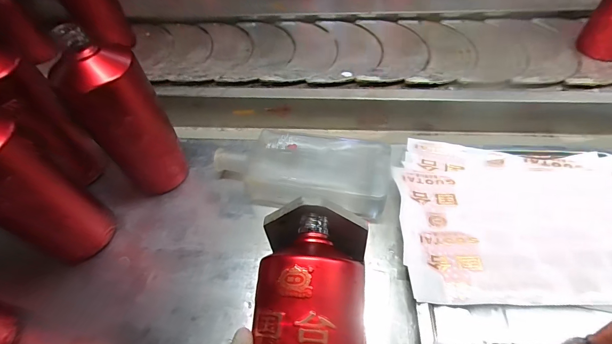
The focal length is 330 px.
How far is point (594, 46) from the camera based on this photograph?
0.512 metres

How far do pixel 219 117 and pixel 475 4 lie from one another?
0.529m

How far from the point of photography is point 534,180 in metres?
0.414

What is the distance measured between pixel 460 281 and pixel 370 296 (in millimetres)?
97

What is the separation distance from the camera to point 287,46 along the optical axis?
0.611 metres

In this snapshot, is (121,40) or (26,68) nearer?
(26,68)

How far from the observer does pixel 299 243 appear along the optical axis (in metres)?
0.269

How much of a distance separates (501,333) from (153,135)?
43.9 centimetres

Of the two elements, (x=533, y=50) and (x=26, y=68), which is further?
(x=533, y=50)

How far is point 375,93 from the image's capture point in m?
0.509

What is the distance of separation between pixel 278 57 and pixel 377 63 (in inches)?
6.99

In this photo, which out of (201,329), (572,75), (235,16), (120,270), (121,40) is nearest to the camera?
(201,329)

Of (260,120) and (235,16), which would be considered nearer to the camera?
(260,120)

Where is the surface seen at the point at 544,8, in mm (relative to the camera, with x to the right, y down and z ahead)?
(435, -299, 593)

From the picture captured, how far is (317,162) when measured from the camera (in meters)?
0.405

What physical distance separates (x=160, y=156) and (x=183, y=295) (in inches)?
6.78

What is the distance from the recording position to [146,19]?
0.688m

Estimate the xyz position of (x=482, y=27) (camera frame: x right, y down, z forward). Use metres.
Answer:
(0.320, -0.263, 0.591)

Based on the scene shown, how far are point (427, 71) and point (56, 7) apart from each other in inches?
27.32

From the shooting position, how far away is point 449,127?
519 millimetres

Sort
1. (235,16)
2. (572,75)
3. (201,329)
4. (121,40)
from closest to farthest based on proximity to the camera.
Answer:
(201,329)
(572,75)
(121,40)
(235,16)

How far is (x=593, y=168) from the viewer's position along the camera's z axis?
41.8 centimetres

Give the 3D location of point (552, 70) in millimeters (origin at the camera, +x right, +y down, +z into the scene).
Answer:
(377, -155, 498)
